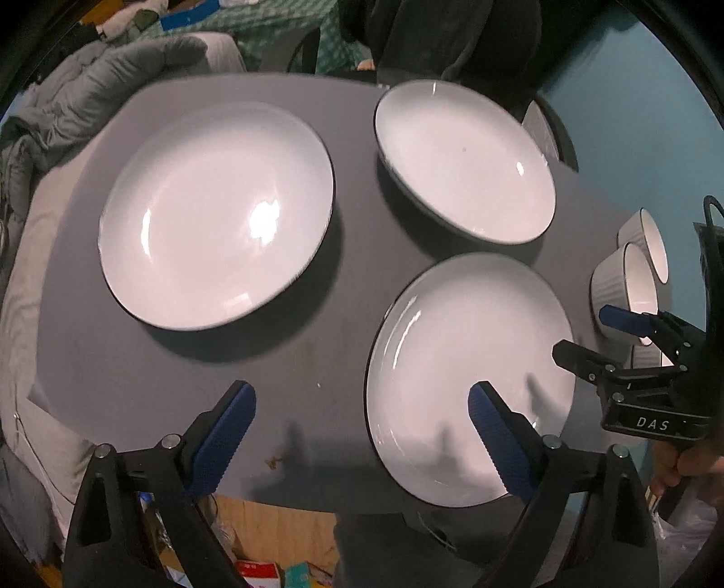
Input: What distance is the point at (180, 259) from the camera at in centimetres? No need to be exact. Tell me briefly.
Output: Estimated at 18 cm.
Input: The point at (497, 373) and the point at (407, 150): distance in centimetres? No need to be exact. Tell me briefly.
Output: It's about 20 cm.
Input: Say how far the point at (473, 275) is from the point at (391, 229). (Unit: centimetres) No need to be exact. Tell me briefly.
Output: That's roughly 7 cm.
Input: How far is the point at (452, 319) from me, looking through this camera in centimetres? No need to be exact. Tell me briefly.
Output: 19 cm.
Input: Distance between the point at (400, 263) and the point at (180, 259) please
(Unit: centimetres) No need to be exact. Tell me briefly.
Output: Estimated: 17 cm.
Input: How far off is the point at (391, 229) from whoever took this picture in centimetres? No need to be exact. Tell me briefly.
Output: It's roughly 22 cm from the lens.
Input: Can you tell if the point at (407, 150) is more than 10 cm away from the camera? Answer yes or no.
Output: Yes.
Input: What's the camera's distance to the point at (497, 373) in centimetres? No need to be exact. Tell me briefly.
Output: Maybe 20 cm.
